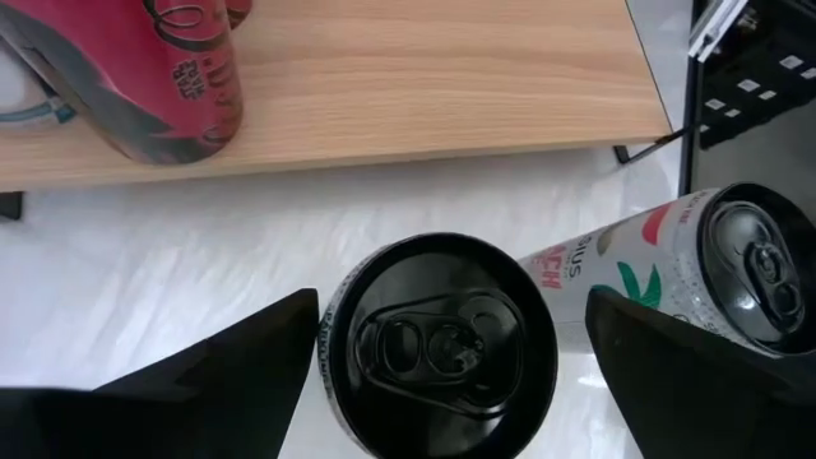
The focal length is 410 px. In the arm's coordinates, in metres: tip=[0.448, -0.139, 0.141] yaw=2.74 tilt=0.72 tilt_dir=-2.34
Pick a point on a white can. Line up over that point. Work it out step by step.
White can: at (695, 269)
Where the gripper would land: (449, 305)
Error right in the image ≈ 0.073 m
Error up in the image ≈ 0.012 m
Image right, in the arm's axes = (cos(yaw), sin(yaw)) = (cos(2.74), sin(2.74)) = (-0.920, 0.391)
Image up, in the arm's axes = (-sin(yaw), cos(yaw)) = (-0.391, -0.920)
Move = error right × image right + error up × image up = 0.073 × (-0.920, 0.391) + 0.012 × (-0.391, -0.920) = (-0.072, 0.018) m
Target = tip + move = (0.448, -0.139) + (-0.072, 0.018) = (0.376, -0.121) m
Distance to move = √((-0.072)² + 0.018²) = 0.074 m
Lined up to begin with (within 0.02 m)? 0.074 ≥ 0.02, so no
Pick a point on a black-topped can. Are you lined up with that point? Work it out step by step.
Black-topped can: at (436, 344)
Where the gripper would land: (449, 305)
Error right in the image ≈ -0.009 m
Error up in the image ≈ -0.012 m
Image right, in the arm's axes = (cos(yaw), sin(yaw)) = (cos(2.74), sin(2.74)) = (-0.920, 0.391)
Image up, in the arm's axes = (-sin(yaw), cos(yaw)) = (-0.391, -0.920)
Move = error right × image right + error up × image up = -0.009 × (-0.920, 0.391) + (-0.012) × (-0.391, -0.920) = (0.013, 0.008) m
Target = tip + move = (0.448, -0.139) + (0.013, 0.008) = (0.461, -0.131) m
Distance to move = √(0.013² + 0.008²) = 0.015 m
Lined up (within 0.02 m)? 0.015 < 0.02, so yes
